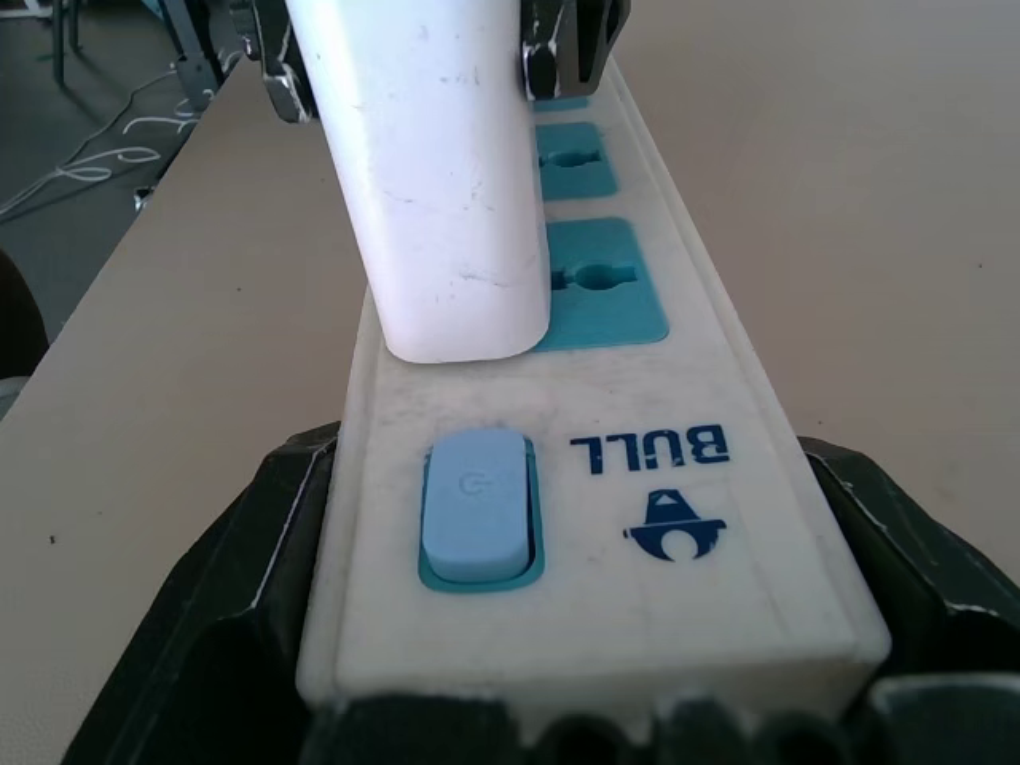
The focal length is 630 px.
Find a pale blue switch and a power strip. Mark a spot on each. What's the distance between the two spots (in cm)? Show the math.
Pale blue switch: at (475, 541), depth ≈ 6.5 cm
Power strip: at (646, 413), depth ≈ 7.9 cm
Offset across the image ≈ 2.4 cm
Depth offset = 7.9 - 6.5 = 1.4 cm
Total distance = √(offset across the image² + depth offset²) = √(2.4² + 1.4²) = 2.8 cm
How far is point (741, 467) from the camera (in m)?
0.072
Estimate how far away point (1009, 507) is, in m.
0.115
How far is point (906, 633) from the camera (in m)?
0.062
